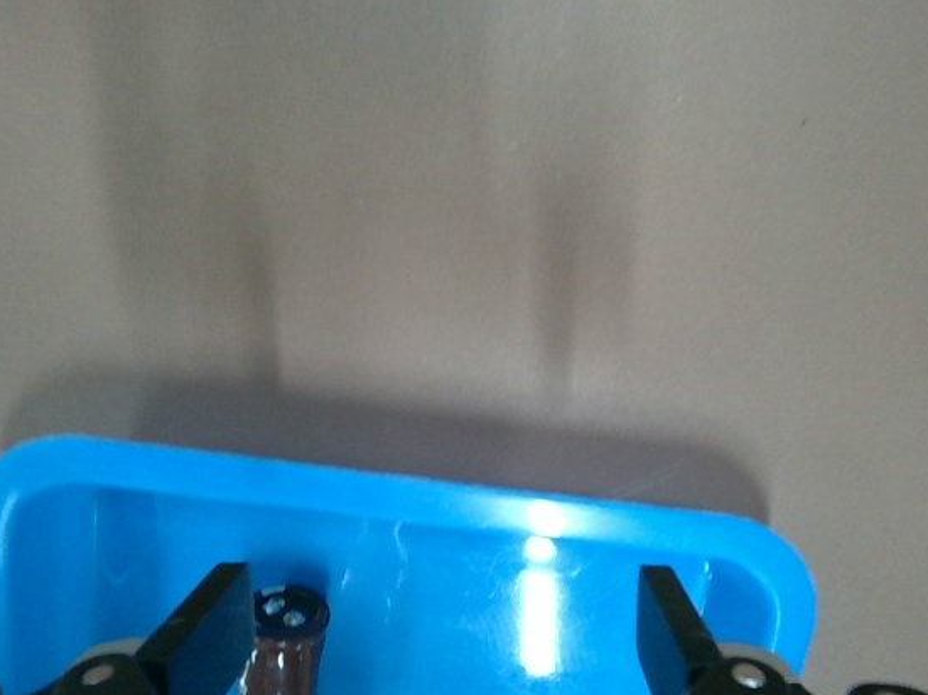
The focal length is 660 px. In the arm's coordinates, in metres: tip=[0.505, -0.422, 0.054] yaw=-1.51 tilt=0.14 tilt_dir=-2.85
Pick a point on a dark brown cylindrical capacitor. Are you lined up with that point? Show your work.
Dark brown cylindrical capacitor: at (275, 694)
Spot straight below the gripper: (450, 493)
Gap right in the picture ≈ -0.057 m
Gap up in the picture ≈ -0.055 m
Picture right, in the arm's axes = (cos(yaw), sin(yaw)) = (cos(-1.51), sin(-1.51)) = (0.061, -0.998)
Picture up, in the arm's axes = (-sin(yaw), cos(yaw)) = (0.998, 0.061)
Move = gap right × picture right + gap up × picture up = -0.057 × (0.061, -0.998) + (-0.055) × (0.998, 0.061) = (-0.058, 0.054) m
Goal = tip + move = (0.505, -0.422) + (-0.058, 0.054) = (0.447, -0.368) m
Length of the move = √((-0.058)² + 0.054²) = 0.079 m
Lined up (within 0.02 m)? 0.079 ≥ 0.02, so no
